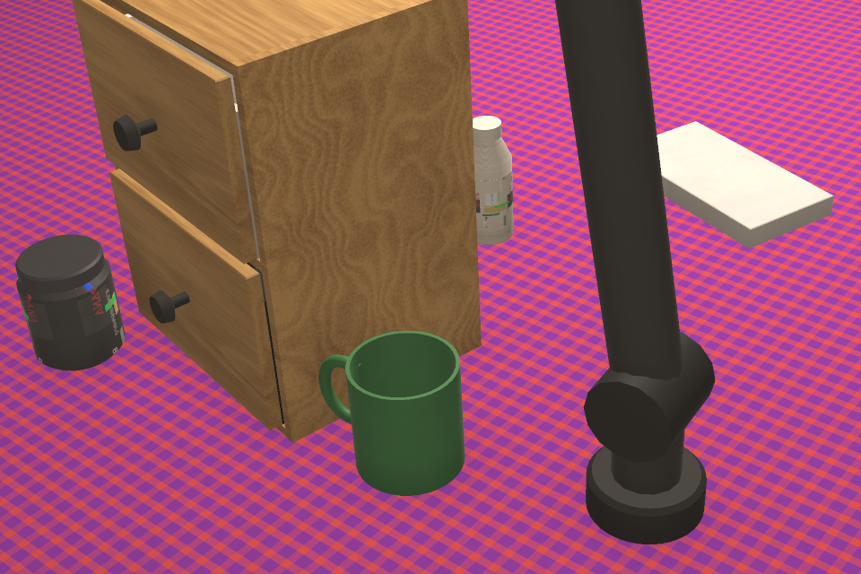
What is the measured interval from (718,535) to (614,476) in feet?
0.280

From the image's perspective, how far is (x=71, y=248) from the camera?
3.706ft

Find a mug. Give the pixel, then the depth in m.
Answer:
(402, 428), 0.955 m

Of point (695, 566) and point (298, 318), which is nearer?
point (695, 566)

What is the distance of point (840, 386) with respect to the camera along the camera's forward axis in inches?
42.24

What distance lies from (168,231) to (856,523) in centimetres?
57.3

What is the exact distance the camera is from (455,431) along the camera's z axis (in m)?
0.984

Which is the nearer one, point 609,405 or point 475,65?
point 609,405

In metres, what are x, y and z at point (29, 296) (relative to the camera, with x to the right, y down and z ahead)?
(-0.338, 0.008, 1.106)

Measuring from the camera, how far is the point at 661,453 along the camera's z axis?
0.882m

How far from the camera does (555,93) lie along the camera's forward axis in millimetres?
1558

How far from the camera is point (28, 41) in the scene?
5.845 feet

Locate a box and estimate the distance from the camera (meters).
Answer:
[735,186], 1.307 meters

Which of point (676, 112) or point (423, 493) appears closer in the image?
point (423, 493)

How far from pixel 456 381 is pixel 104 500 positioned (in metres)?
0.288

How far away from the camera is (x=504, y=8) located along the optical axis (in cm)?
178.9

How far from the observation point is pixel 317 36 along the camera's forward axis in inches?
35.65

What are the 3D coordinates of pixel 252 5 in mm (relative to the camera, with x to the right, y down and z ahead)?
(-130, -206, 961)

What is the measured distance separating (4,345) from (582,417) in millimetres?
525
